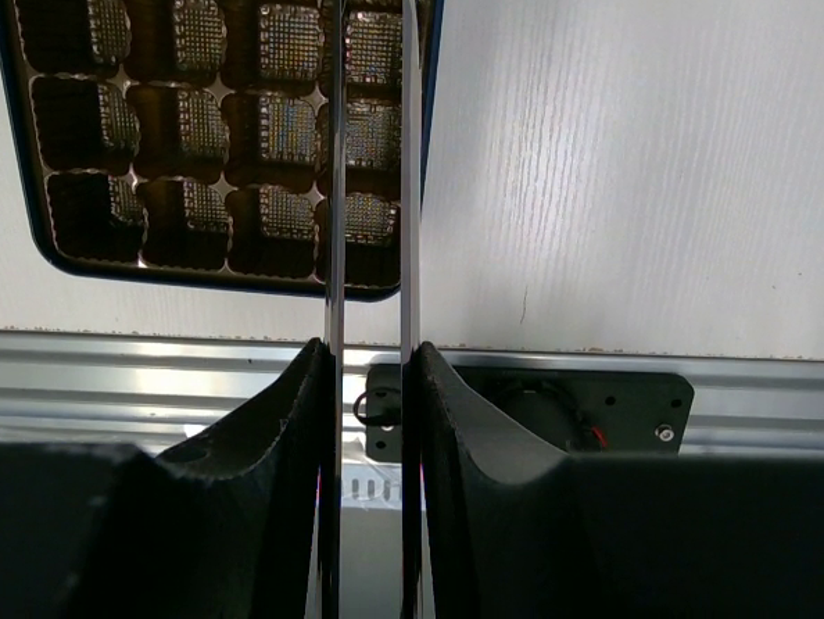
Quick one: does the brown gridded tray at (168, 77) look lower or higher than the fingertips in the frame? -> Higher.
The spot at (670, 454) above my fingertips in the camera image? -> No.
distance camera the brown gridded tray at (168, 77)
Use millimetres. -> About 258 millimetres.
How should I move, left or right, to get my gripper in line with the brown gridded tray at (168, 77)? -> Left.
